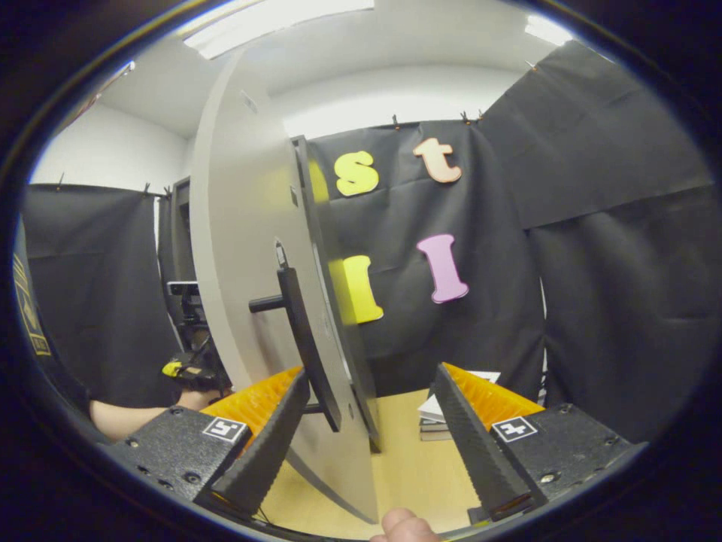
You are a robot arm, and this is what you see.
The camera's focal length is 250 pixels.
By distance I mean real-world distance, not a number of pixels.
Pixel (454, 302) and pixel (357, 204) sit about 0.624 meters from each other.
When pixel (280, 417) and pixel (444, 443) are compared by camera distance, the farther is pixel (444, 443).
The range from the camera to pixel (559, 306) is 0.775 meters.
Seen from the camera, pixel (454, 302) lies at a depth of 0.910 meters.
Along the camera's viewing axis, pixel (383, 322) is 0.916 meters out.
